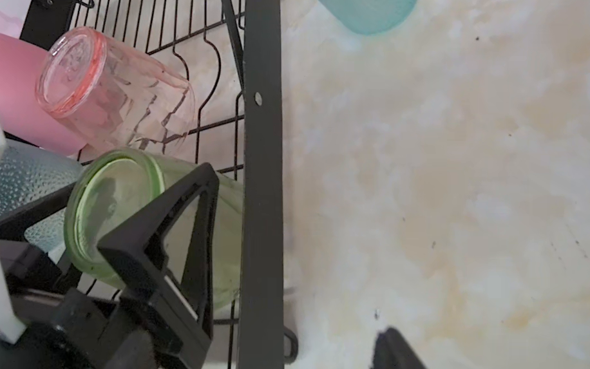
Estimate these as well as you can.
Depth to the point at (x=372, y=90), please. (in inches) Tell me briefly.
Answer:
That's 11.6 in.
What's the range from the camera to the point at (x=543, y=236)? (in inches) Tell me briefly.
Answer:
Roughly 9.2 in.
How far is the point at (x=372, y=90) located from the point at (x=252, y=145)? (in inches) Tell me briefly.
Answer:
Around 3.9 in, point to point.
How far is the point at (x=252, y=145) from where the picture was taken? (in inches) Tell me briefly.
Answer:
Close to 9.8 in.
How much farther from the viewer is the point at (x=125, y=30) than the point at (x=147, y=216)? (in inches) Tell me briefly.
Answer:
10.3 in.
